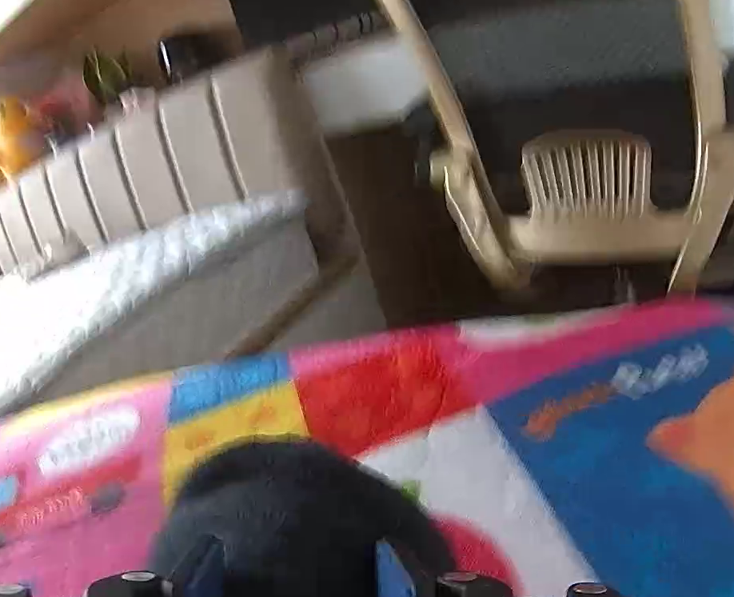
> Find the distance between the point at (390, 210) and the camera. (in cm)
149.2 centimetres
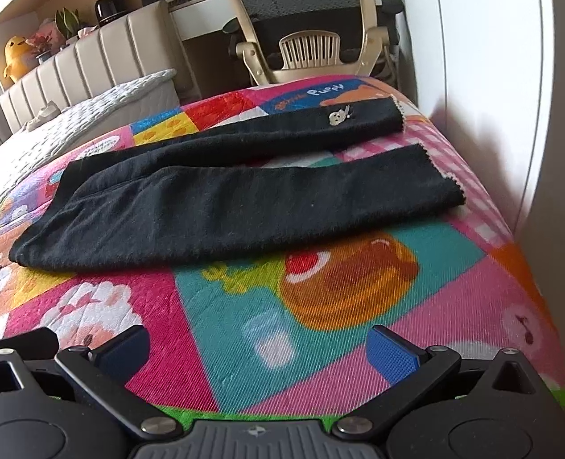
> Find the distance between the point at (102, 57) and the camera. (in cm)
124.7 centimetres
